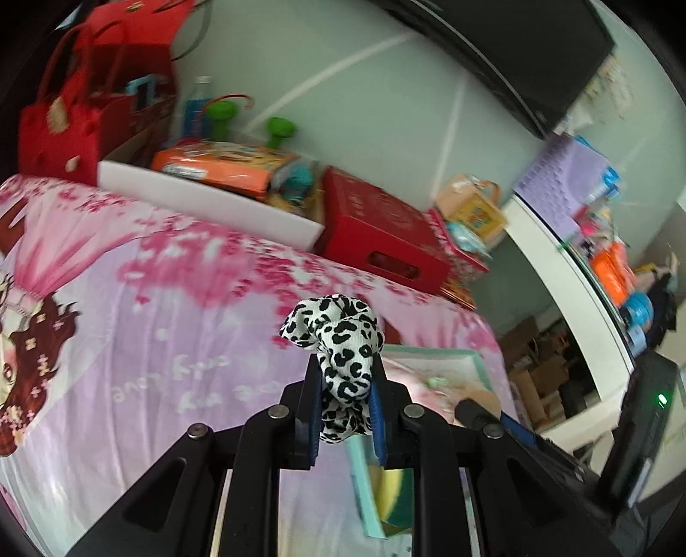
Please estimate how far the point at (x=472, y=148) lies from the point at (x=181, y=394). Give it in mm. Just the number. 860
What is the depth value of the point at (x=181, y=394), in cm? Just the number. 20
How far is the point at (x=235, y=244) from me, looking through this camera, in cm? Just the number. 35
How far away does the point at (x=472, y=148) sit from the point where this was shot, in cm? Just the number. 62
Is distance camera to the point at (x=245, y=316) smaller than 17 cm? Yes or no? no
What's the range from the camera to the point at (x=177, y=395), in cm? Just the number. 20
